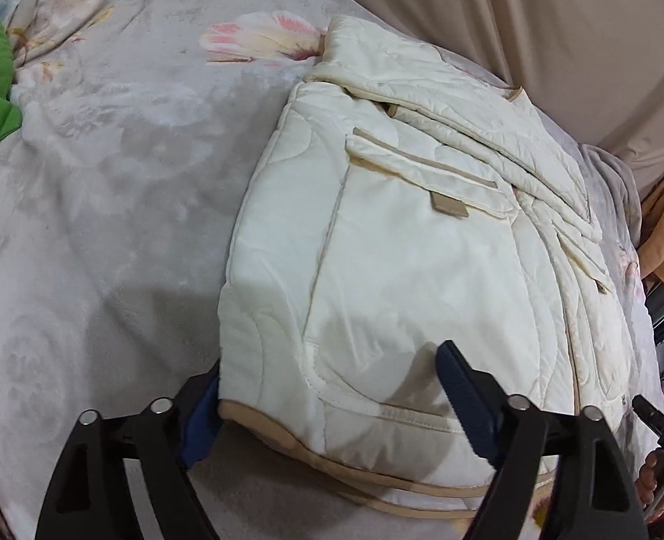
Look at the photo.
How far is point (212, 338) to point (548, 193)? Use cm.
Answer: 38.3 cm.
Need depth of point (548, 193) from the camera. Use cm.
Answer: 27.7 cm.
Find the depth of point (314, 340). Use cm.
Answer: 11.3 cm.
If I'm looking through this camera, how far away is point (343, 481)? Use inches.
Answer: 3.8 in.
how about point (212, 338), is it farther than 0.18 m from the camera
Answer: No.
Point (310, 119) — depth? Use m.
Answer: 0.186 m.
